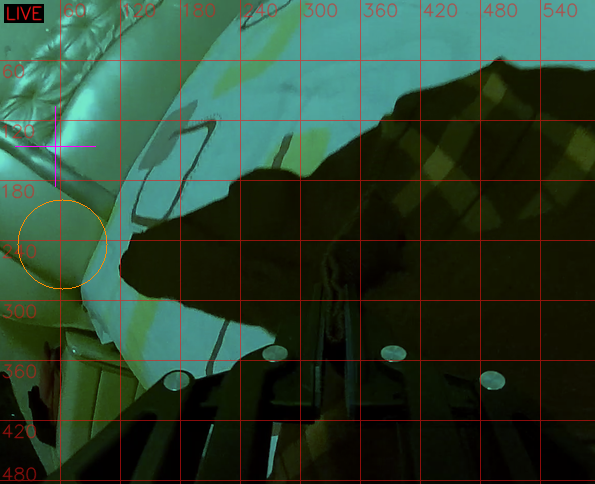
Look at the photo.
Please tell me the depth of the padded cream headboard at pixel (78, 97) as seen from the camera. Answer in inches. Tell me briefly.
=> Roughly 24.4 inches from the viewpoint.
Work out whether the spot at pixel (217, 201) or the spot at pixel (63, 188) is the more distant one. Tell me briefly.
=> The spot at pixel (63, 188), I'd say.
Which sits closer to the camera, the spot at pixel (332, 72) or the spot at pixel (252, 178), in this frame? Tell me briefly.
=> That would be the spot at pixel (252, 178).
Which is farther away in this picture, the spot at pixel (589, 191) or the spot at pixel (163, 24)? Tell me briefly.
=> The spot at pixel (163, 24) is further away.
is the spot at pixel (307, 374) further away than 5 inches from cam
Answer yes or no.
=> no
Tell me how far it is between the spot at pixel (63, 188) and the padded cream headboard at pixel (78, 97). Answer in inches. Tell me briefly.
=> Close to 9.6 inches.
